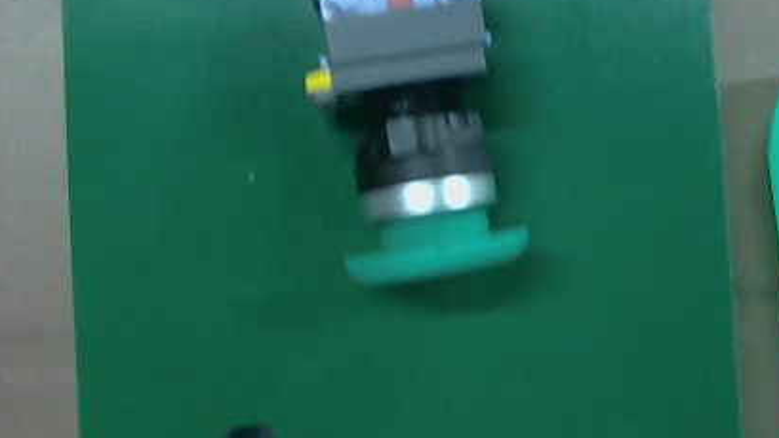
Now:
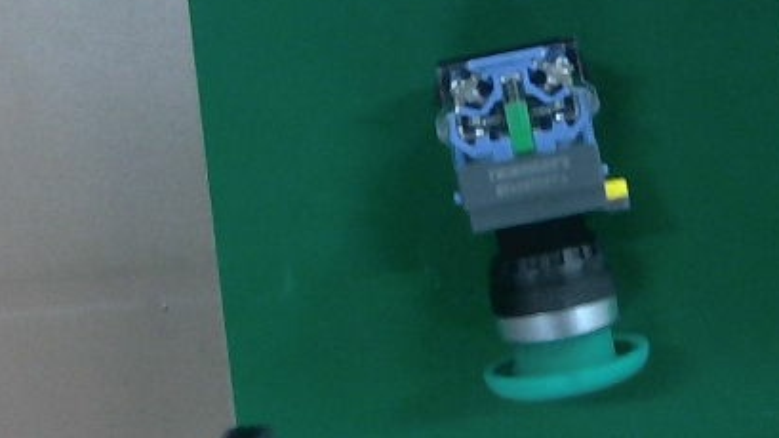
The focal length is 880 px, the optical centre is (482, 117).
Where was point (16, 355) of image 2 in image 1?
out of view
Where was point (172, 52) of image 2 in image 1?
[41, 92]
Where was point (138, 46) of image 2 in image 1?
[0, 83]
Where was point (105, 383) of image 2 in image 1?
out of view
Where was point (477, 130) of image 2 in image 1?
moved
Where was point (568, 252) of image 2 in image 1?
moved
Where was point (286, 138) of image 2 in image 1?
[172, 203]
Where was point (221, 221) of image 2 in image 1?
[87, 297]
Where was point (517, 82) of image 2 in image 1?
moved
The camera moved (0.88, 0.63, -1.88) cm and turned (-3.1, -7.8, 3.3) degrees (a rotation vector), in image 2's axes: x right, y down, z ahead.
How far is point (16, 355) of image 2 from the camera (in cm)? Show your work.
In image 1: out of view, so can't triangulate
Depth ≈ 29.8 cm
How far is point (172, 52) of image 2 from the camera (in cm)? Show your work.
In image 1: (41, 92)
Lens distortion: small
Corrected for the turn = (41, 92) rotated by (3.1, 7.8, -3.3) degrees = (179, 68)
Disparity in y = 68 − 52 = 16 px
Pixels from centre = 68 − 117 = -49 px
Depth = (focal length × move down − pixels from centre × move ahead) ÷ disparity = (880 × 0.63 − (-49) × (-1.88)) ÷ 16 = (554.4 − 92.12) ÷ 16 = 462.28 ÷ 16 = 28.9 cm
